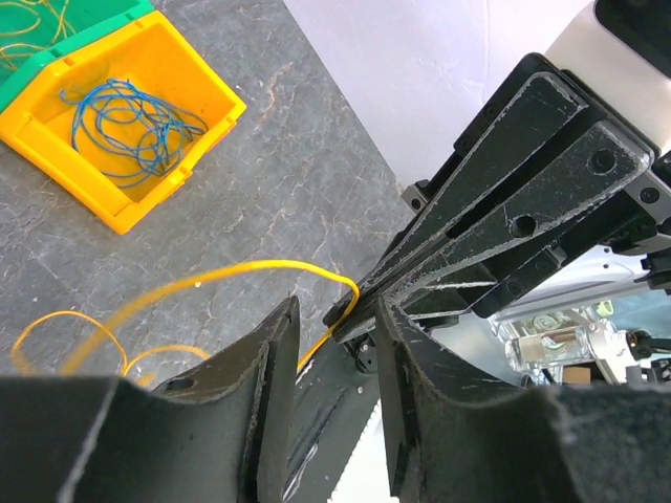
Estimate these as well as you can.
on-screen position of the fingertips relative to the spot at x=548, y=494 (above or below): above
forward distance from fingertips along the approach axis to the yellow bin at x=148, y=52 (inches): 13
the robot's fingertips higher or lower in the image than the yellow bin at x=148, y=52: lower
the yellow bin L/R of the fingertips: left
